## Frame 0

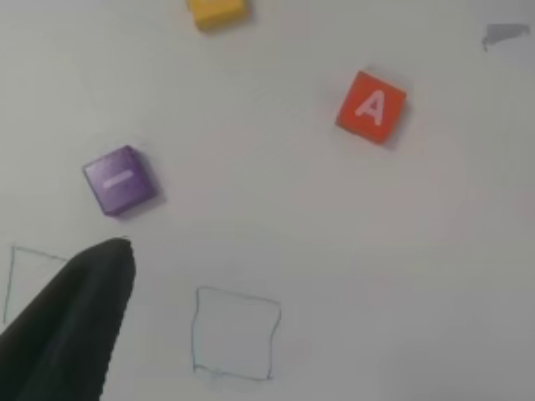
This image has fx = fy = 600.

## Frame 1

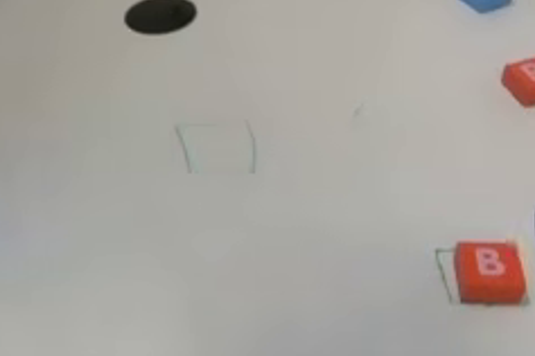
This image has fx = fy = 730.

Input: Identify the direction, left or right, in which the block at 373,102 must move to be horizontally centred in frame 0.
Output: Left.
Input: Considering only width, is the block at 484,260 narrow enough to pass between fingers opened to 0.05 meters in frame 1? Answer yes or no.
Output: Yes.
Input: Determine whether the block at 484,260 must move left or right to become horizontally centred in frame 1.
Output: Left.
